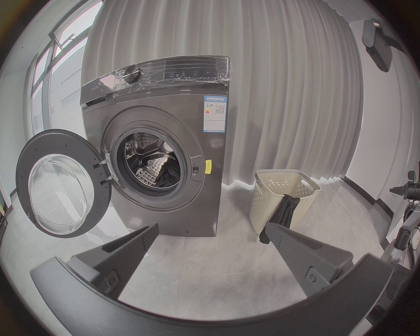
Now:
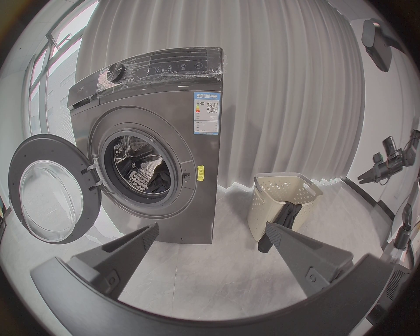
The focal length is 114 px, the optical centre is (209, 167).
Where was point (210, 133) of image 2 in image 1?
[218, 131]
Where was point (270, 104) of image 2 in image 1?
[270, 105]
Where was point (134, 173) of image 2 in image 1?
[141, 170]
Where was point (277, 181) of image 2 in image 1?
[277, 177]
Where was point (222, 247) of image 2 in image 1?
[225, 240]
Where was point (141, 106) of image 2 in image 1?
[156, 106]
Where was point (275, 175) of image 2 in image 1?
[275, 172]
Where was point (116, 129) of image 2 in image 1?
[130, 126]
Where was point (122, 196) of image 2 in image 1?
[132, 190]
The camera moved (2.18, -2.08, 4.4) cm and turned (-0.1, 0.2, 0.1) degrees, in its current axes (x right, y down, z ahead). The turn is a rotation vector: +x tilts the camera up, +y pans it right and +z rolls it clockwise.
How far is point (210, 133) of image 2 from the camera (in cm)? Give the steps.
In image 1: (218, 131)
Lens distortion: small
Corrected for the turn = (218, 131) rotated by (0.1, -0.2, -0.1) degrees = (218, 131)
Disparity in x = 218 − 210 = 8 px, too small to triangulate
Depth ≈ 30.0 cm
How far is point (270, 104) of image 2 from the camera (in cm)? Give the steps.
In image 1: (270, 105)
Lens distortion: too large to triangulate
Depth ≈ 72.2 cm
